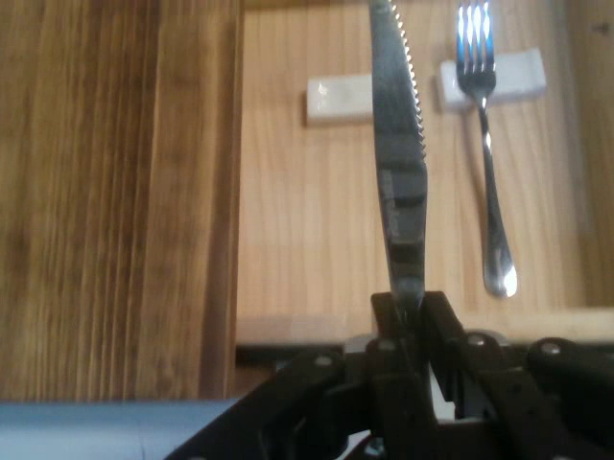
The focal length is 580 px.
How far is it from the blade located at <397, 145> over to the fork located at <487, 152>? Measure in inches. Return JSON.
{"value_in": 11.4}
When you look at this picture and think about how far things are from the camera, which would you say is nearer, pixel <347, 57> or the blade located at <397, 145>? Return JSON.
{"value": "blade located at <397, 145>"}
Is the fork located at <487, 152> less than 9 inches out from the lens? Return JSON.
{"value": false}
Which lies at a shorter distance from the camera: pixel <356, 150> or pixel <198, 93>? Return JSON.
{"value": "pixel <198, 93>"}
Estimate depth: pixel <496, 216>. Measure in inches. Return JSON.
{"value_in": 16.5}
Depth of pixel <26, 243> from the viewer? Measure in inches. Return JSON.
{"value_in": 13.1}
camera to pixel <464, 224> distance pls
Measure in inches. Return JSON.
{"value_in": 16.6}
